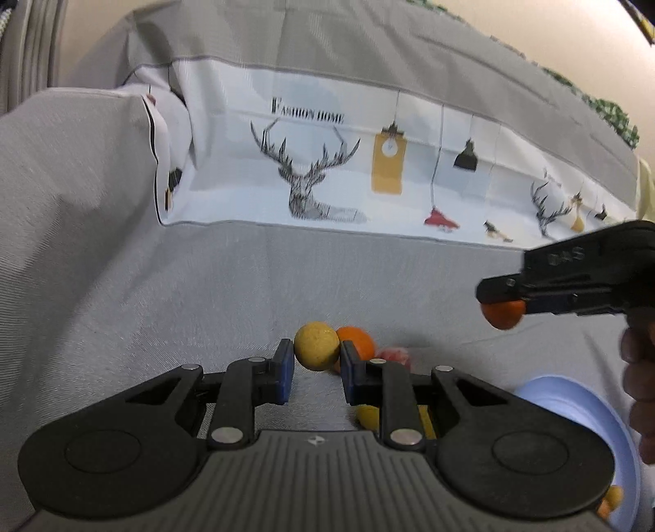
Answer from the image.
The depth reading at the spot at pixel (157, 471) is 4.4 cm.
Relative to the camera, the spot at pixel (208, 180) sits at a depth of 44.2 cm.
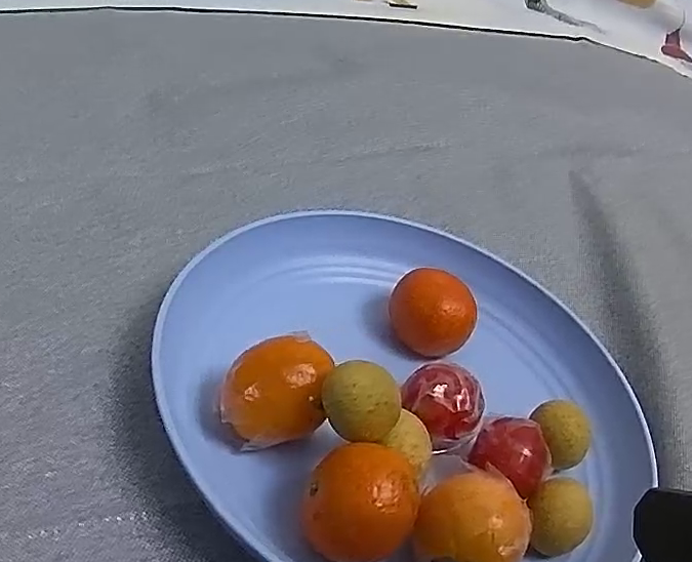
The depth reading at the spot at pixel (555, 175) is 50.2 cm.
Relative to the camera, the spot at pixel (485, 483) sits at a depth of 23.1 cm.
